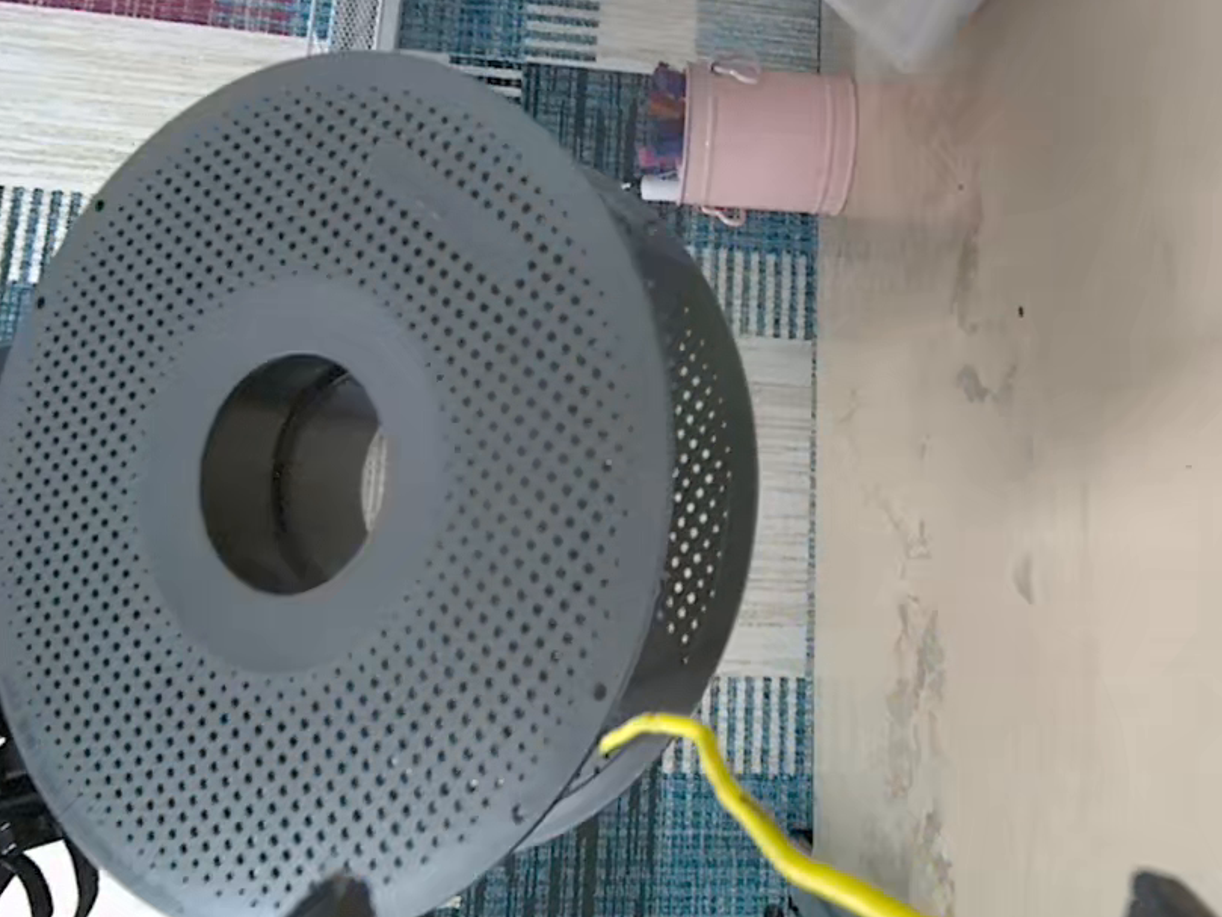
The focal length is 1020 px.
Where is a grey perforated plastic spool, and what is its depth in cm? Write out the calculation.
Position in the image: (355, 219)
Endpoints: (77, 845), (609, 186)
Size in pixels = sqrt((609 - 77)**2 + (845 - 186)**2) = 847 px
Real size ~ 19.5 cm
Distance from the camera = focal length * real size / size in pixels = 1020 * 19.5 / 847 = 23.5 cm
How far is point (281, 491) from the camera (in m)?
0.258
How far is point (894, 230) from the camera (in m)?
0.584
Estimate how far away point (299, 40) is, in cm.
84.3
